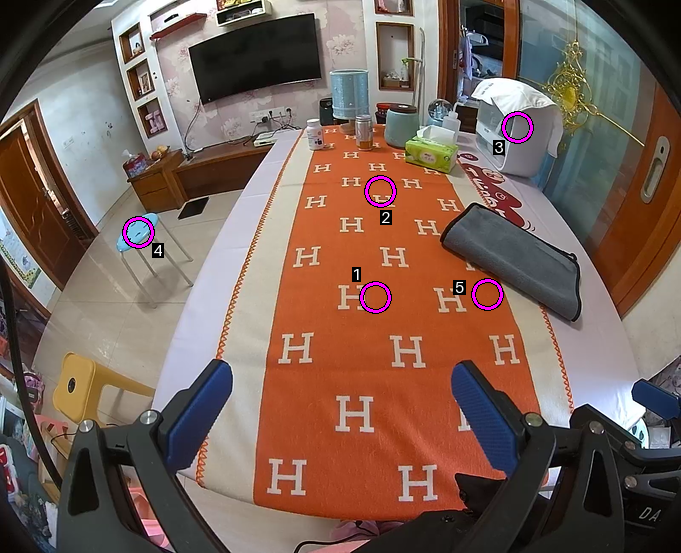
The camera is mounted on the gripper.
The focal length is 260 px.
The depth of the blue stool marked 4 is 109.9 cm.
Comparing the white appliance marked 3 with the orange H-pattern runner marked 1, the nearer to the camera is the orange H-pattern runner.
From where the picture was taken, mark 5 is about 37.4 cm away.
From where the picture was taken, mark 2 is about 57.0 cm away.
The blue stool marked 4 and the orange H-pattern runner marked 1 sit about 139.1 cm from each other.
